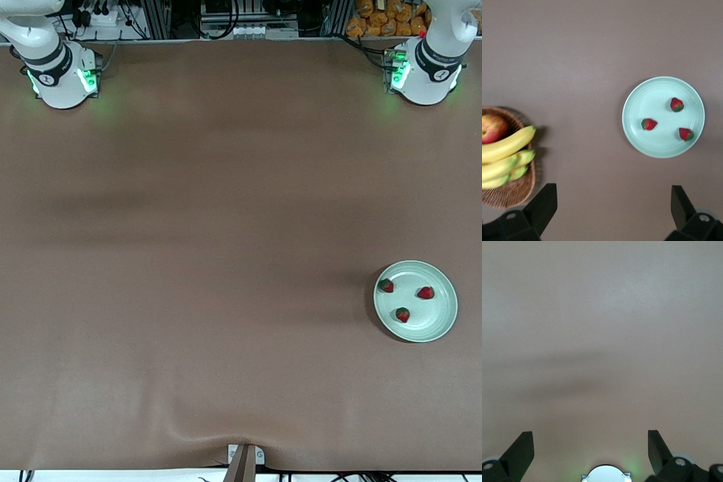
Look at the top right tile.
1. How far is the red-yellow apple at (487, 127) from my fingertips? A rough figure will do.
43 cm
